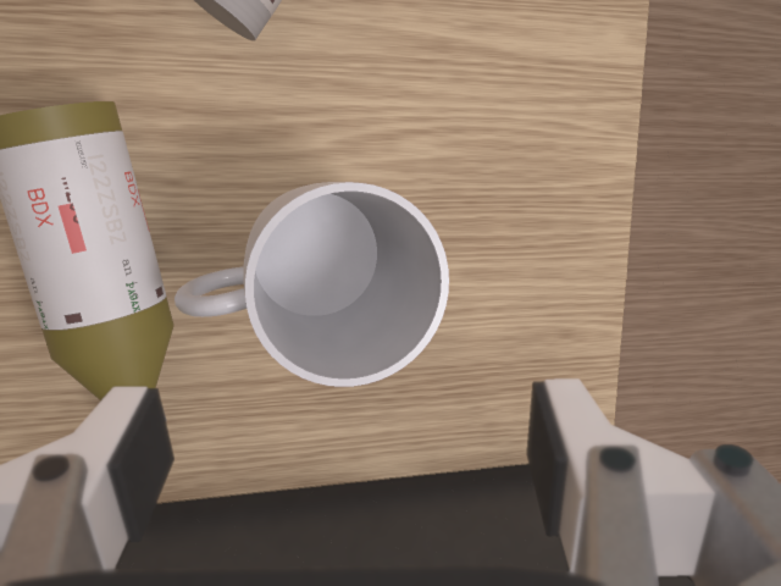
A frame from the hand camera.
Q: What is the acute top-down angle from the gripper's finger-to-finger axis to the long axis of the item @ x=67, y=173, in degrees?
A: 81
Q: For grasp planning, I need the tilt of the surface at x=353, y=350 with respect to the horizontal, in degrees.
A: 87
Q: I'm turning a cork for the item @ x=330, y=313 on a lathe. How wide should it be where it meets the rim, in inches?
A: 3.5
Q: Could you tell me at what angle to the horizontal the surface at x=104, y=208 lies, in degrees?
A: 33
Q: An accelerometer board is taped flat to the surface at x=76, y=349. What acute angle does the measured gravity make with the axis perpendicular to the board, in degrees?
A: 24
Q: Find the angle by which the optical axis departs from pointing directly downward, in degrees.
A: 19
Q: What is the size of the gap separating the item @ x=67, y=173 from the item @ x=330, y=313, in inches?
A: 0.4
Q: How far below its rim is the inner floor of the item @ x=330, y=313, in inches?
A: 4.2
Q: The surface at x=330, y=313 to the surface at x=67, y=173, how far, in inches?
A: 6.7
